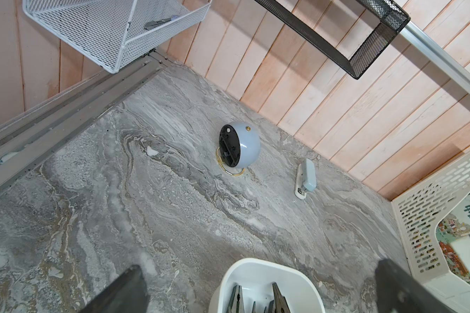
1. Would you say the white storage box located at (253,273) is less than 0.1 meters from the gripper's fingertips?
no
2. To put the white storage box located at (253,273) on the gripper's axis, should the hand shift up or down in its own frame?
down
